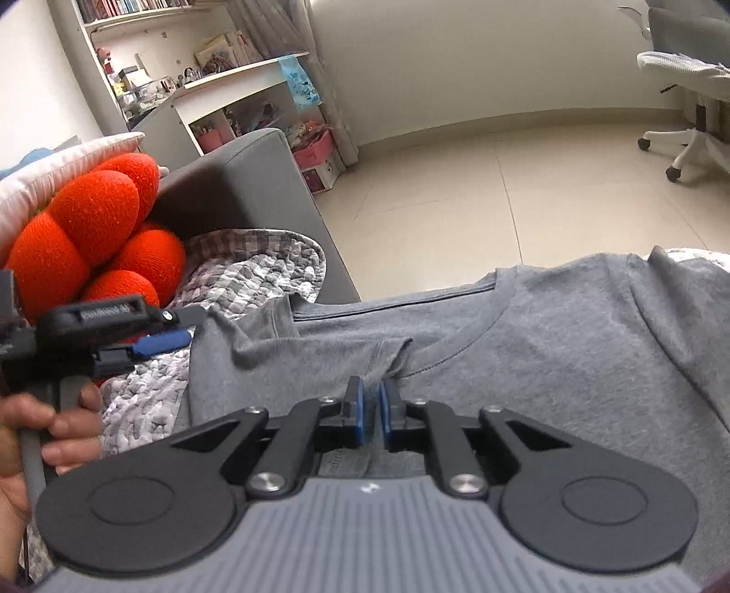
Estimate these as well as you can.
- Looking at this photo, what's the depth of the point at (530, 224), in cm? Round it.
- Somewhere near 96 centimeters.
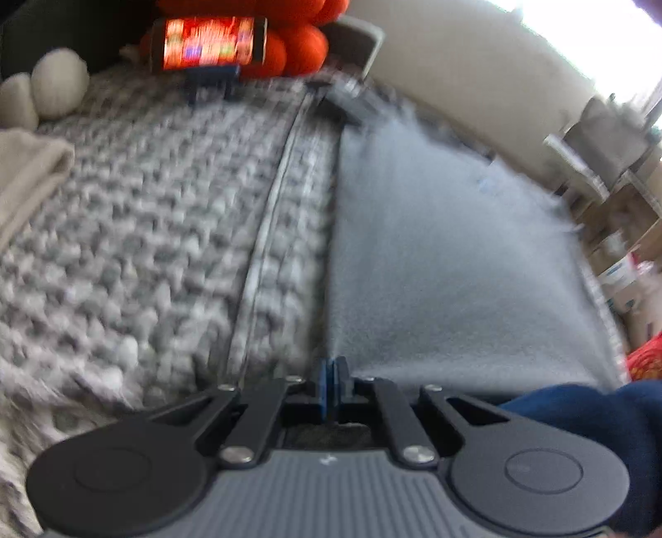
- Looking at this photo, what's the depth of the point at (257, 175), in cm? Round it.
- Somewhere near 30 centimeters.
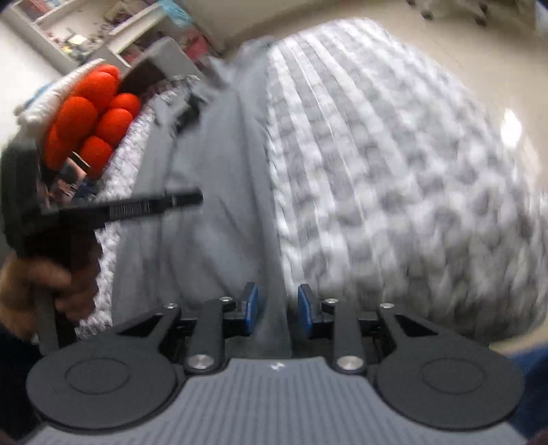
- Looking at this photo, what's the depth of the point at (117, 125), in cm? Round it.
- Somewhere near 58 centimeters.
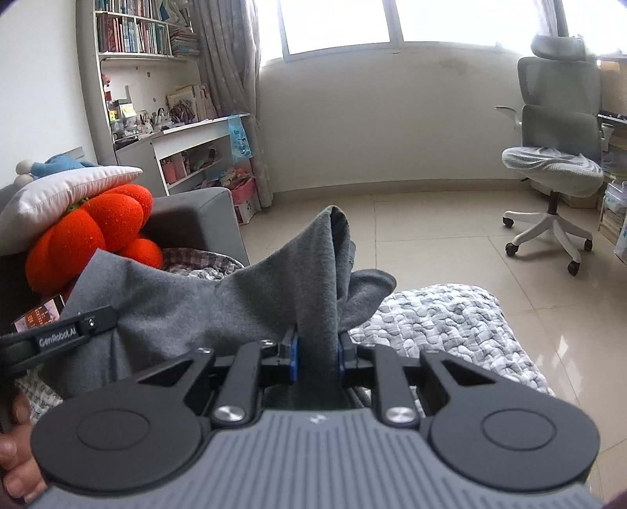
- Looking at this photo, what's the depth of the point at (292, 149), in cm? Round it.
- Somewhere near 202 centimeters.
